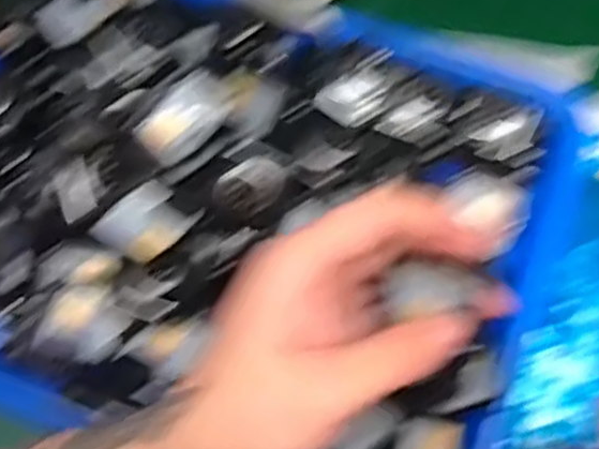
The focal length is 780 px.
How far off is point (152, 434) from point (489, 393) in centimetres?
15.7

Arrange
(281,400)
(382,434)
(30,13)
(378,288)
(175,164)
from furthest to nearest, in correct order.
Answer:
1. (30,13)
2. (175,164)
3. (382,434)
4. (378,288)
5. (281,400)

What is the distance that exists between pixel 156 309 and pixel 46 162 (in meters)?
0.102

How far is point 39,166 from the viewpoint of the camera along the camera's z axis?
1.355 feet

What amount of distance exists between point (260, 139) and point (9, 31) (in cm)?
16.1

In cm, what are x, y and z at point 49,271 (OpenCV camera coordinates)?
(-11.9, 2.3, 39.3)

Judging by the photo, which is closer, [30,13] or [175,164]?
[175,164]

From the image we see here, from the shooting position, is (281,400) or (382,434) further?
(382,434)

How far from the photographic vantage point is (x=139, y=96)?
40.1 centimetres

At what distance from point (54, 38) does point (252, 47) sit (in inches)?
3.97

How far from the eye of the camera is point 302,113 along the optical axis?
397 millimetres

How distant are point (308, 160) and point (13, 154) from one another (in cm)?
15.1

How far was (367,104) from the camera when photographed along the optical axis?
401 mm

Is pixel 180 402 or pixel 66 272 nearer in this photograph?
pixel 180 402

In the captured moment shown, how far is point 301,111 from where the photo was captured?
0.397 meters

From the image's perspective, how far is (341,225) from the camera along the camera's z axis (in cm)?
28.1

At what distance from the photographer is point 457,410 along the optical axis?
35.1cm

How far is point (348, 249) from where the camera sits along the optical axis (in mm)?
282

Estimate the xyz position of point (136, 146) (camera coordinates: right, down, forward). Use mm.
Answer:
(-80, -39, 399)

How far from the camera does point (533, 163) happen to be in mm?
404

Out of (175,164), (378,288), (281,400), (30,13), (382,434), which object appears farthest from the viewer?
(30,13)

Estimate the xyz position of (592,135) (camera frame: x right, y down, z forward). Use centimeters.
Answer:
(16.4, -5.0, 42.3)

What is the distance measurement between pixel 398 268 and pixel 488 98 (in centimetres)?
14.6
